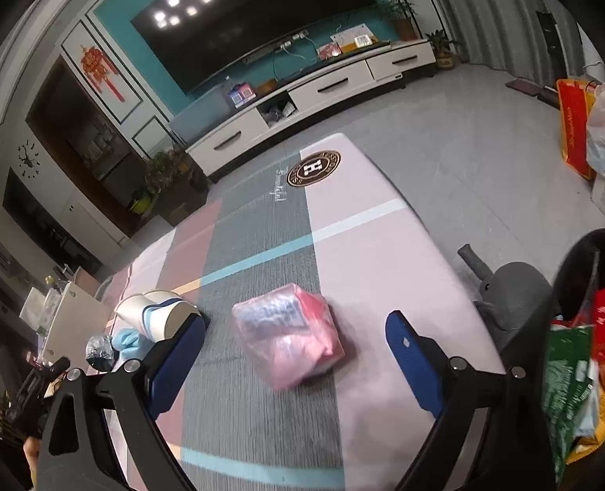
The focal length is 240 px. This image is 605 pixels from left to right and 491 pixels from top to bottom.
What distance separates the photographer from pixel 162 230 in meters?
1.867

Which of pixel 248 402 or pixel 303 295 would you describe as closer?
pixel 303 295

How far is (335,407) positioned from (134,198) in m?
3.489

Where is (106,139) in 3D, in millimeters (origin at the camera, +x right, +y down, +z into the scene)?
(-2846, -1571, 2387)

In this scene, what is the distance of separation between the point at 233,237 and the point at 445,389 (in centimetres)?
29.2

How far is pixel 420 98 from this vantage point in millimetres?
1214

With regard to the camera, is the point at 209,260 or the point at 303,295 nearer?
the point at 303,295

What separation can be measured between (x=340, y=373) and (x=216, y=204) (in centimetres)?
35.8

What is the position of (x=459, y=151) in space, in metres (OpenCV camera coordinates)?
(0.651, -0.389, 0.789)

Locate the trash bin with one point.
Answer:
[575,269]

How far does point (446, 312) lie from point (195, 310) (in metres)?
0.218

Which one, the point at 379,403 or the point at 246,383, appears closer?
the point at 379,403

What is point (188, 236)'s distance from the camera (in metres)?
0.388

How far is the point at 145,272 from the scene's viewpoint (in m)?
0.398

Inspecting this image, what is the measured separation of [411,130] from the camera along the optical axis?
40.54 inches

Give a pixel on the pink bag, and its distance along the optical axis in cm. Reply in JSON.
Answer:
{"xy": [291, 333], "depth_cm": 11.8}

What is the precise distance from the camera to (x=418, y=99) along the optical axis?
122.1 centimetres

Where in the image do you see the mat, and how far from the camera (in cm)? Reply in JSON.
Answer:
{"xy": [261, 425], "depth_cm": 13.8}

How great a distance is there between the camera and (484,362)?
0.330 ft

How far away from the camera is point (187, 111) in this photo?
1401 millimetres
